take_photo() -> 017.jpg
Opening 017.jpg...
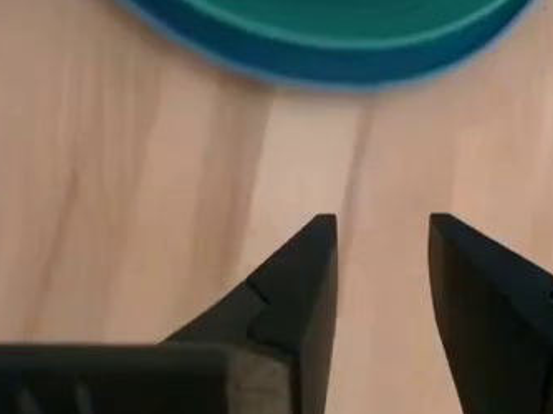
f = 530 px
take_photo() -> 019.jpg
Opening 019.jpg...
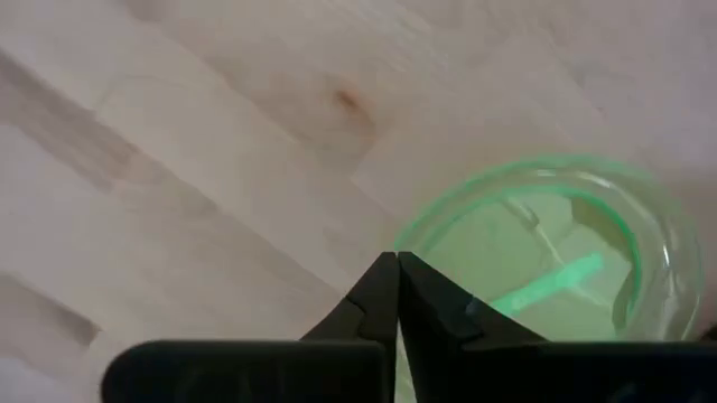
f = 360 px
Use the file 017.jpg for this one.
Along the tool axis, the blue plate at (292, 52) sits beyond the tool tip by 120 mm.
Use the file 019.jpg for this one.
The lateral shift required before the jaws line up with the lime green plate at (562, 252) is 89 mm right.
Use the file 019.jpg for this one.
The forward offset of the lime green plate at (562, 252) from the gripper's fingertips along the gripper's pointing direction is 62 mm.
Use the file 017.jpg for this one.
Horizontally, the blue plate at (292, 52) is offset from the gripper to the left.
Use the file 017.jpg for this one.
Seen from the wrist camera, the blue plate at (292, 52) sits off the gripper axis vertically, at 13 mm up.
